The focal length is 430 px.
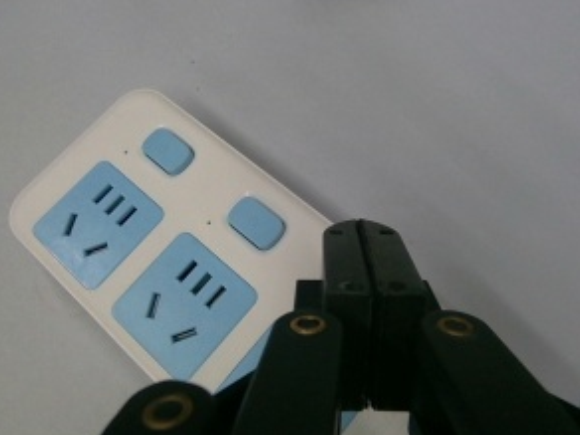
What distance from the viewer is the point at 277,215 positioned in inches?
5.28

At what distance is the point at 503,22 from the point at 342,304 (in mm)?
164

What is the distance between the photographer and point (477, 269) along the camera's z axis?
149 mm

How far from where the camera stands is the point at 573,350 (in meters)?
0.136

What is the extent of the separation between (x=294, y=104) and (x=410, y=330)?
5.04 inches

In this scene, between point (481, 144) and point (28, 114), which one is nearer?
point (481, 144)

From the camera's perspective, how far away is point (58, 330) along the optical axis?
0.542 ft

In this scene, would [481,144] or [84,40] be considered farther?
[84,40]

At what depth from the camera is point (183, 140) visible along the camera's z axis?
15.0 cm

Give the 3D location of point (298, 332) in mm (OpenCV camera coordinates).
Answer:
(2, 19, 70)

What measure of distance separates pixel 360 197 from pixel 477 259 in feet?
0.157

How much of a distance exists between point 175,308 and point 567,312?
12.8 cm

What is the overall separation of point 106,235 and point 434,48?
0.487 feet

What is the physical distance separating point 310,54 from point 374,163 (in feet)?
0.195

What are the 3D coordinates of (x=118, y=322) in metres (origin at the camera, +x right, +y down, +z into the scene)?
(-0.051, 0.032, 0.132)

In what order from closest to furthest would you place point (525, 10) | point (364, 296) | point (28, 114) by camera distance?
point (364, 296), point (525, 10), point (28, 114)

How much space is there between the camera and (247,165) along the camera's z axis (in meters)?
0.143

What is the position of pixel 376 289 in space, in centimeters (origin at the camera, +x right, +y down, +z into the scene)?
(1.6, 1.3, 7.7)

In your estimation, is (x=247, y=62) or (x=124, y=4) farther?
(x=124, y=4)

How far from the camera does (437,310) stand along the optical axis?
7.4 centimetres

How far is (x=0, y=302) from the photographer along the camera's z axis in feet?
0.567

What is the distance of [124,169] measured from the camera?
0.149m

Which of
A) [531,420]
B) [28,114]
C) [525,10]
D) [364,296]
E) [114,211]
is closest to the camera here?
[531,420]
